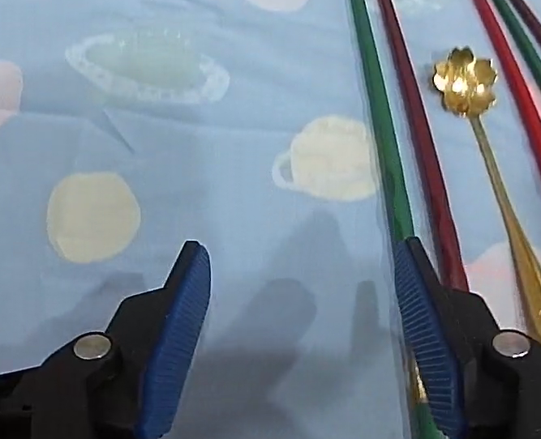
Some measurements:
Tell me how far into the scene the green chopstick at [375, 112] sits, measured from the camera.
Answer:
roughly 7.1 inches
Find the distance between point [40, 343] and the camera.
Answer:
roughly 6.0 inches
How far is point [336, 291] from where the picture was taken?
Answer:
roughly 6.2 inches
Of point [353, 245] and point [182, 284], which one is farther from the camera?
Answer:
point [353, 245]
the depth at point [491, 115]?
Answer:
roughly 7.1 inches
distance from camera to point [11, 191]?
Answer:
roughly 6.8 inches
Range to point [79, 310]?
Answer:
roughly 6.2 inches
